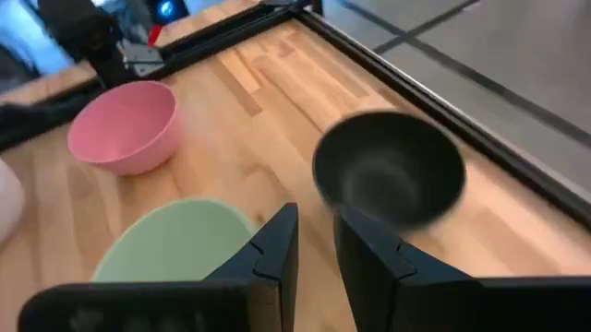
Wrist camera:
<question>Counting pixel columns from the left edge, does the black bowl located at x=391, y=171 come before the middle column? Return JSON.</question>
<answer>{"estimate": "no"}</answer>
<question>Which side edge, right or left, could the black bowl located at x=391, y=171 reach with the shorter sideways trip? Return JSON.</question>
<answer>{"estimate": "right"}</answer>
